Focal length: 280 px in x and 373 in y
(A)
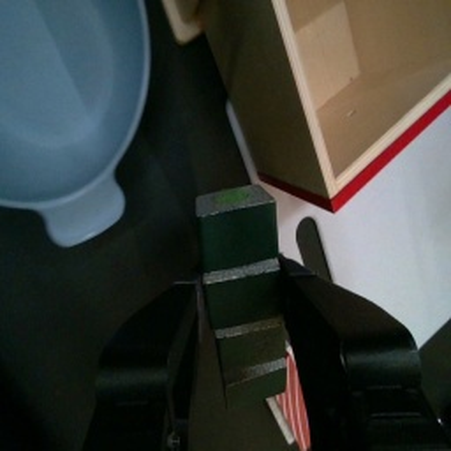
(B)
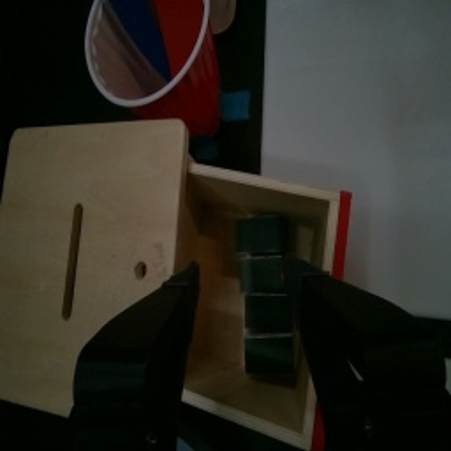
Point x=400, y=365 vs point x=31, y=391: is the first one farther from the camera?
No.
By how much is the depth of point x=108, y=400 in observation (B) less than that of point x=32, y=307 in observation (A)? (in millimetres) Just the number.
113
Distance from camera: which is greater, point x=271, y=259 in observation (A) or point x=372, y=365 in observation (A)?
point x=271, y=259 in observation (A)
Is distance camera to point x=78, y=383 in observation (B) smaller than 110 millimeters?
Yes.
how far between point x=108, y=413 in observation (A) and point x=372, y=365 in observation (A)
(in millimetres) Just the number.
68
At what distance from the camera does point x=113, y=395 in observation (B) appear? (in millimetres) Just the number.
69
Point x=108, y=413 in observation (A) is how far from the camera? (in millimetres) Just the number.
69
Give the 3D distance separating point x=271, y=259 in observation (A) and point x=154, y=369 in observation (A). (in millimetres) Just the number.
67
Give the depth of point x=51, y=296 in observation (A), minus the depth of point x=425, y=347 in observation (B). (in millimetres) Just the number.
114
